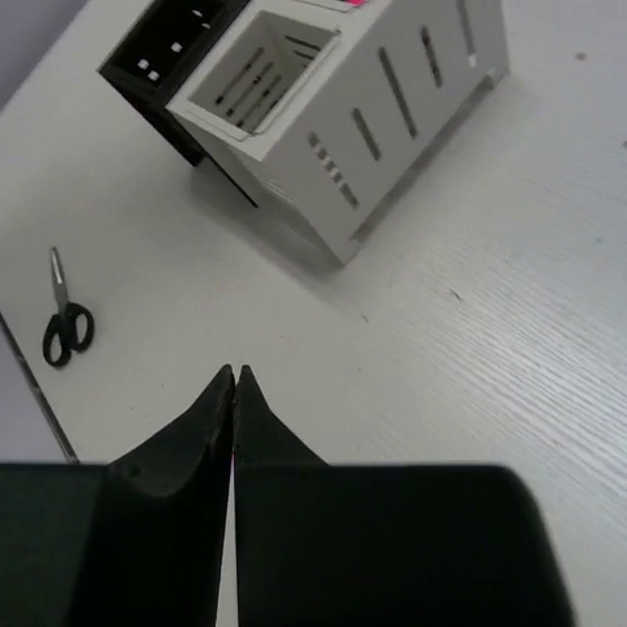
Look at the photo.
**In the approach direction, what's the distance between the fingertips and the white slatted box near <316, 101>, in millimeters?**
188 mm

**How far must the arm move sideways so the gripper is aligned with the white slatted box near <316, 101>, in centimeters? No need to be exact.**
4 cm to the right

